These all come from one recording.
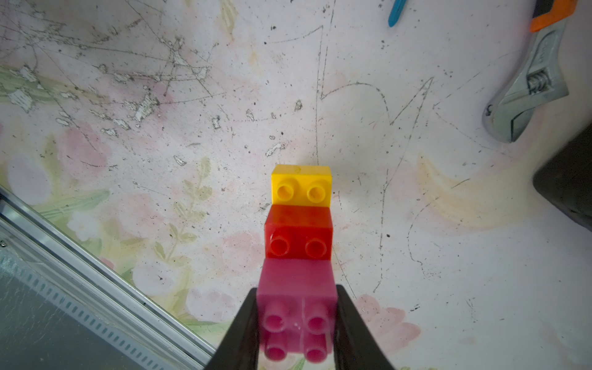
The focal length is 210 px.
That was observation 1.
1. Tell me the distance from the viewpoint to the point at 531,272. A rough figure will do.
9 inches
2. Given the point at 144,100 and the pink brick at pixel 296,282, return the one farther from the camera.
the point at 144,100
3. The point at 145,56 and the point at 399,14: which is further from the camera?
the point at 145,56
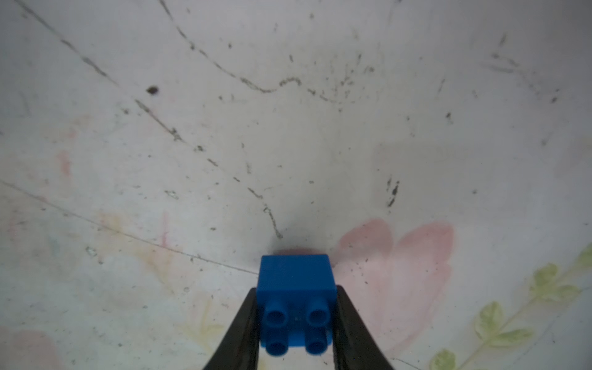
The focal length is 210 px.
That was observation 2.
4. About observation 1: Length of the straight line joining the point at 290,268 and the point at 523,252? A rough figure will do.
12 inches
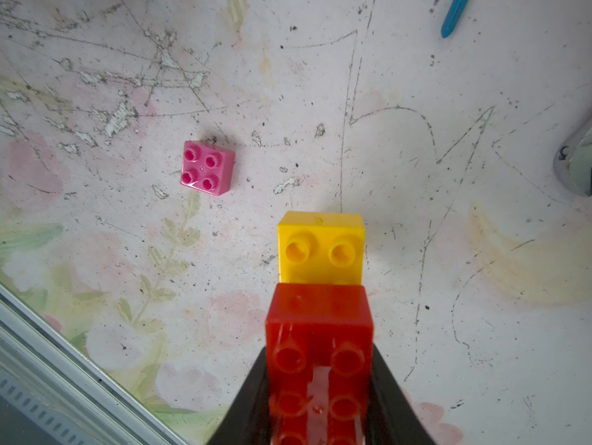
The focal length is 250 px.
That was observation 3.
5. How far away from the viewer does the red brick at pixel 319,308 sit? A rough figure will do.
3 inches
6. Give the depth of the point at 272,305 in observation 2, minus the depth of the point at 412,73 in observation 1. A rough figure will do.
-4 inches
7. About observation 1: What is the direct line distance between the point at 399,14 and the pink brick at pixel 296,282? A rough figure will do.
8 inches
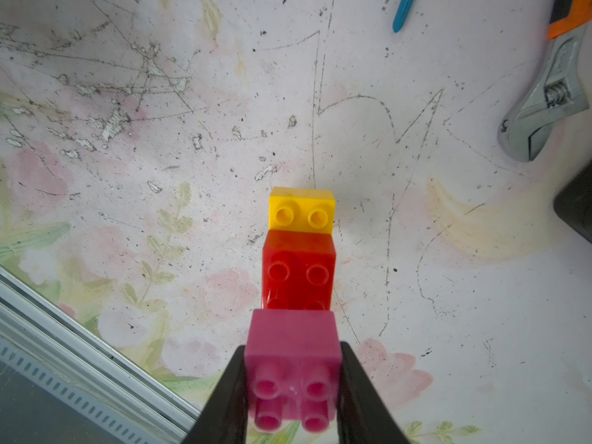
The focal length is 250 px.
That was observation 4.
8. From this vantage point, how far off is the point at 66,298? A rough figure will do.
11 inches
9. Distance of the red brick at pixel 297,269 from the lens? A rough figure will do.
4 inches
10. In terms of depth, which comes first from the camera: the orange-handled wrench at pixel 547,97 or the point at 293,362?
the point at 293,362
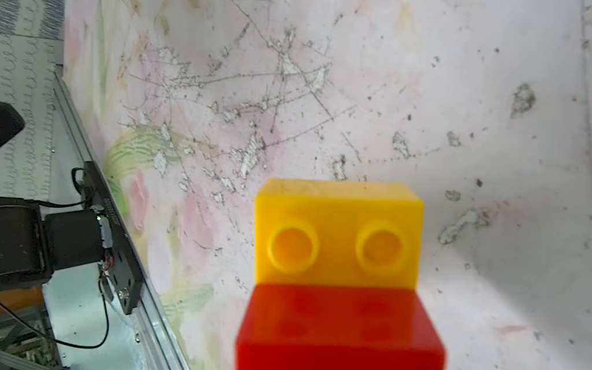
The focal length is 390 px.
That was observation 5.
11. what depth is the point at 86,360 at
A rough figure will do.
27 inches
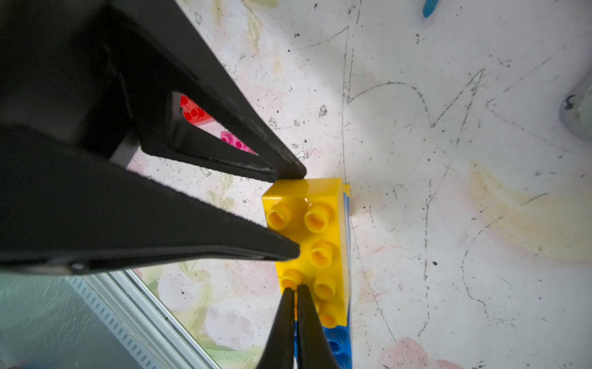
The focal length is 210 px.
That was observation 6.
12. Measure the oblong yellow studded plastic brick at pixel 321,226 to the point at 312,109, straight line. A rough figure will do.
5 inches
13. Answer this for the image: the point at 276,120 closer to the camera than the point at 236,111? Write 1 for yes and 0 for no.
0
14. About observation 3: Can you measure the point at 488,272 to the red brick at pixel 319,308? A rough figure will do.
8 inches
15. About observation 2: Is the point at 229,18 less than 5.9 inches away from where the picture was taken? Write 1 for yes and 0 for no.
1
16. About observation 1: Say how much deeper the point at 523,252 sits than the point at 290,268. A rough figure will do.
5 inches
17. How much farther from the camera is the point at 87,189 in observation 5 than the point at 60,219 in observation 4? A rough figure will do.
11 inches
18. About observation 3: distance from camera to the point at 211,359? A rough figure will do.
11 inches
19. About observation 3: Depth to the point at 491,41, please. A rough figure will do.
6 inches
